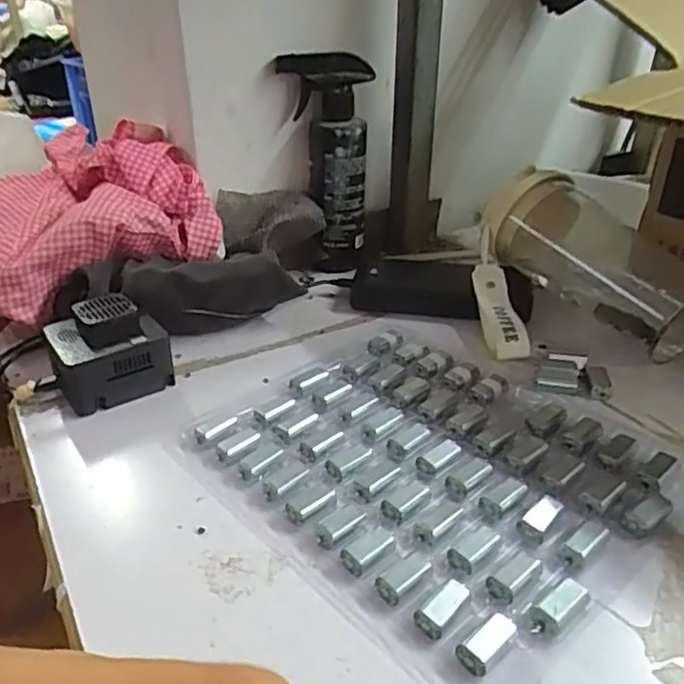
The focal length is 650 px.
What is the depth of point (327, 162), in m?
0.619
